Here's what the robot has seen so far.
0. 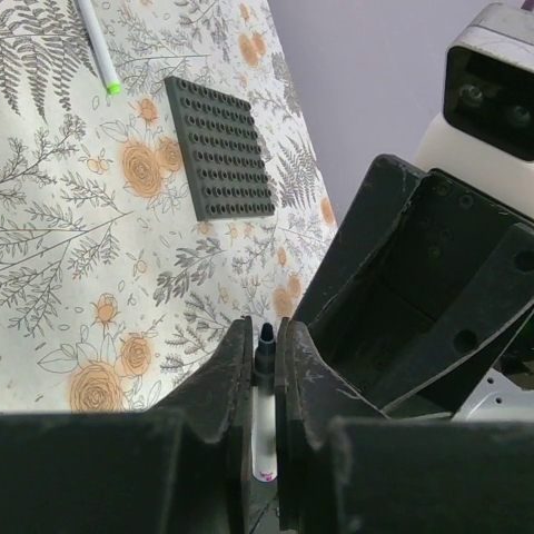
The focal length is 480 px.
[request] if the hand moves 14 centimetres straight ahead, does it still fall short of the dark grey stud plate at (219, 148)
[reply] yes
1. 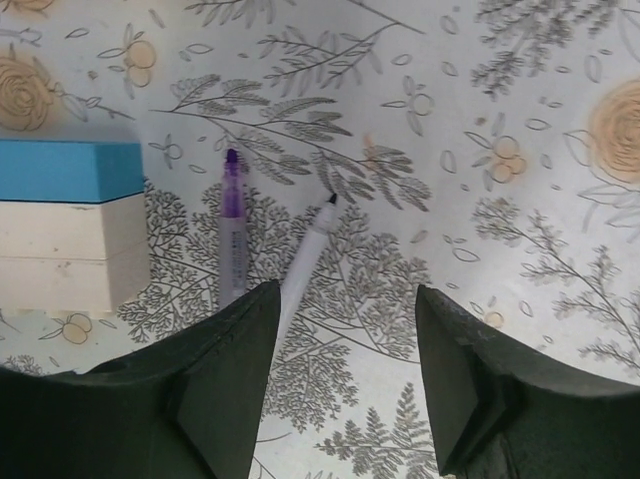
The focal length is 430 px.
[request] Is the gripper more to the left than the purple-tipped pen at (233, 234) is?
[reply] no
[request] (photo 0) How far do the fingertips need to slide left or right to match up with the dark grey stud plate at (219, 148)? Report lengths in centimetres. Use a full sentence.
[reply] For the fingers to line up with the dark grey stud plate at (219, 148), the hand should shift 5.4 centimetres to the left.
